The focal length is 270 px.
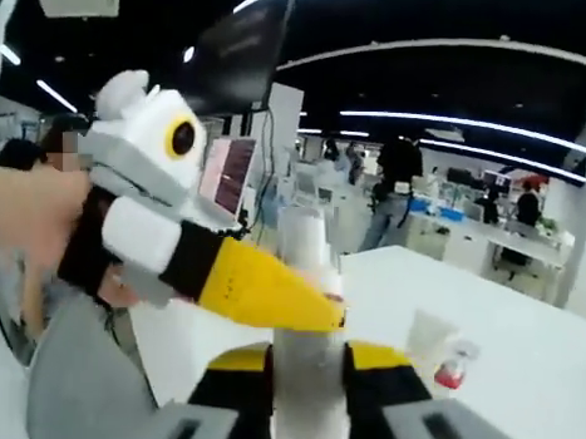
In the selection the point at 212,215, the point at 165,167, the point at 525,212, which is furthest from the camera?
the point at 525,212

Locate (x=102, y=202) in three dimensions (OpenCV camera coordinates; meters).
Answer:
(-0.089, -0.008, 0.099)

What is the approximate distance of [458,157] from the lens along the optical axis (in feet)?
16.329

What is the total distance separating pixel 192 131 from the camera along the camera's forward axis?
0.510ft

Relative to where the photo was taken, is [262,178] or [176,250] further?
[262,178]

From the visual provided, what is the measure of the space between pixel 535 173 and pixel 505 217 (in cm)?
233.9

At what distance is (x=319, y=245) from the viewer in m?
0.112

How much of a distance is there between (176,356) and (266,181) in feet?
13.360

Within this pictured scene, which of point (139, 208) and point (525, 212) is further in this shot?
point (525, 212)

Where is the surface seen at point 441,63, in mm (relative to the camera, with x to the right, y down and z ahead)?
(1870, -2055, 2569)

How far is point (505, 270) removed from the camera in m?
2.319

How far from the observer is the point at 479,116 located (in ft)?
11.454

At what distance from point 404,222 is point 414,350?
2.405m

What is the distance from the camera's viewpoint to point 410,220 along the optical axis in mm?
2564

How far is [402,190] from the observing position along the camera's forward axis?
7.434 ft

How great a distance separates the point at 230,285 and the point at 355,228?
119.71 inches

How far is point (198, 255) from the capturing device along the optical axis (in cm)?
8.7

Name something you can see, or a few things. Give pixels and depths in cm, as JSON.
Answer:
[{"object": "bottle", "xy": [309, 390], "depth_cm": 8.8}]
